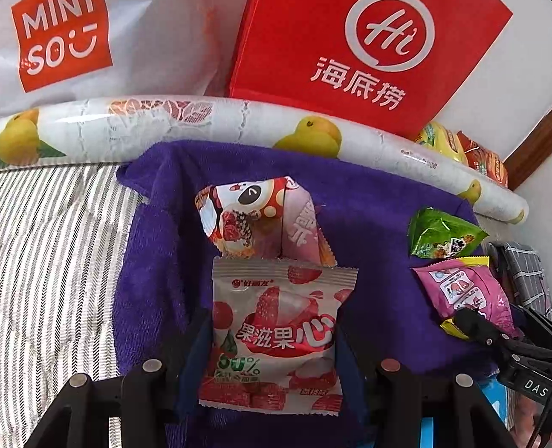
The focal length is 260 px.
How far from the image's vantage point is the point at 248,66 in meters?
0.195

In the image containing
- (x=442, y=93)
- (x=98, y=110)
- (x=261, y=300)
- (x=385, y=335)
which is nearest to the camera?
(x=261, y=300)

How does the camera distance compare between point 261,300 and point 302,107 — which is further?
point 302,107

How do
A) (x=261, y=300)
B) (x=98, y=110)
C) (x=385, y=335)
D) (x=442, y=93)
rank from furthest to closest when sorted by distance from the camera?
(x=442, y=93)
(x=385, y=335)
(x=98, y=110)
(x=261, y=300)

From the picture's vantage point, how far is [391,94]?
0.722 ft

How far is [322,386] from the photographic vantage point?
94mm

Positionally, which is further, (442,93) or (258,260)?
(442,93)

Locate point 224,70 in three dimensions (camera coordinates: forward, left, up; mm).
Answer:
(231, 51, 157)

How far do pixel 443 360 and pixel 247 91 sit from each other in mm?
303

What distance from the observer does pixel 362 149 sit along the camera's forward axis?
0.214 metres

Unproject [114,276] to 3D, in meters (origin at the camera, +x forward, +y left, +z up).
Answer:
(0.147, 0.107, -0.033)

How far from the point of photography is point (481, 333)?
0.136 m

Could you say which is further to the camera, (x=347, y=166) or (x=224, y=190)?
(x=347, y=166)

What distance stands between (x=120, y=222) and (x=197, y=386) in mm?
141

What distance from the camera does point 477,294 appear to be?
167 mm

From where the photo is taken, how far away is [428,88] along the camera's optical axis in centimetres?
21.0

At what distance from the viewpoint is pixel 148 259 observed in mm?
123

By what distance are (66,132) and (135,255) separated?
12.1 centimetres

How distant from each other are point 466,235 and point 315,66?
0.674ft

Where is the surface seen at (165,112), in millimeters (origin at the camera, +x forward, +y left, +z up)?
(161, 76, 80)

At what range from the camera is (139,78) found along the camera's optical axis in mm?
157

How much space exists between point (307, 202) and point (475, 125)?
0.495 m

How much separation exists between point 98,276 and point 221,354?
10.9cm
